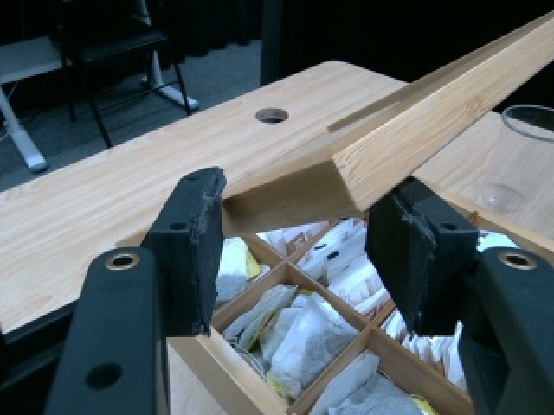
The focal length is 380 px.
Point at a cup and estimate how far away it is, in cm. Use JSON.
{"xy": [541, 134], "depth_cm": 36.7}
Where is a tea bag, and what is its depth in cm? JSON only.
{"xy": [319, 336], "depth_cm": 22.4}
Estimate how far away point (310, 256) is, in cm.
25.6
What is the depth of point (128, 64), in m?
2.237
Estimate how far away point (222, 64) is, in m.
2.477
